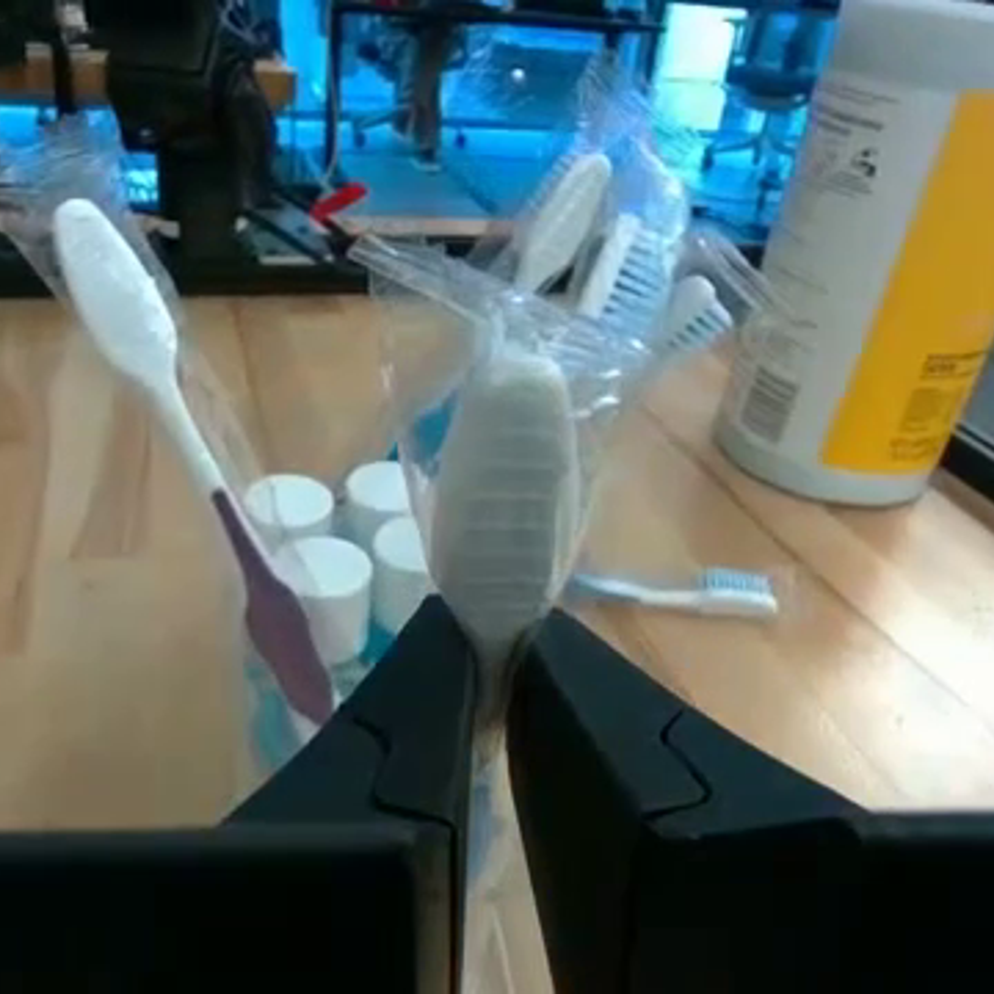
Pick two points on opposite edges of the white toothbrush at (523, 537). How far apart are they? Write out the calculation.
Actual span ≈ 1.4 cm
Edges: (434, 529), (574, 543)
Span in the image = sqrt((574 - 434)^2 + (543 - 529)^2) = 141 px
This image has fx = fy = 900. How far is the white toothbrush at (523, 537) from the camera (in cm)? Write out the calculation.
Depth = focal length * actual span / span in the image = 900 * 1.4 / 141 = 8.9 cm
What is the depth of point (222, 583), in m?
0.341
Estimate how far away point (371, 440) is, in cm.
44.3
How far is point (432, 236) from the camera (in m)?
0.677
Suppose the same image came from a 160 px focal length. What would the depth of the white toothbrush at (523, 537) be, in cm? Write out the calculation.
Depth = focal length * actual span / span in the image = 160 * 1.4 / 141 = 1.6 cm
